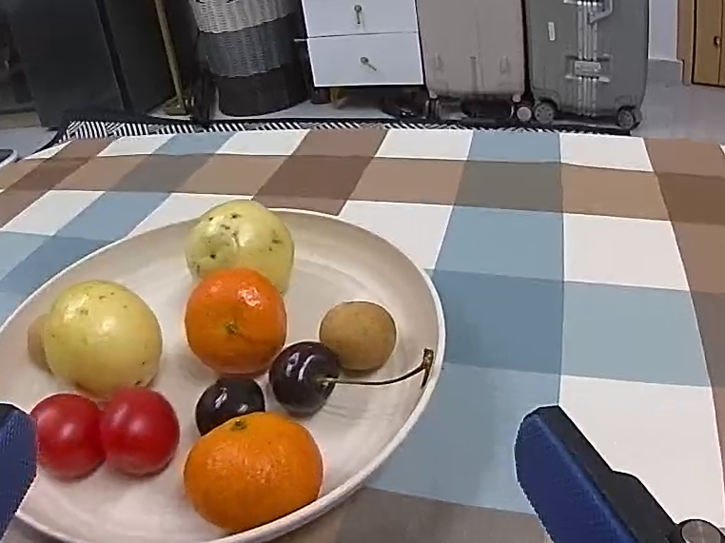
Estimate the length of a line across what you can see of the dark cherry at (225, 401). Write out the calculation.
Actual size ≈ 2.7 cm
Edge pixels: (195, 414), (260, 388)
Size in the image = √((260 - 195)² + (414 - 388)²) = 70 px
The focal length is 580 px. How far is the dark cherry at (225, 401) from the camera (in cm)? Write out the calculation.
Distance from the camera = focal length × actual size / size in the image = 580 × 2.7 / 70 = 22.4 cm
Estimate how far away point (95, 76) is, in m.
2.330
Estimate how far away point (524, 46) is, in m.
1.848
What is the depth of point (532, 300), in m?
0.271
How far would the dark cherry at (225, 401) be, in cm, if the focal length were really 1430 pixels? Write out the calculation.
Distance from the camera = focal length × actual size / size in the image = 1430 × 2.7 / 70 = 55.2 cm
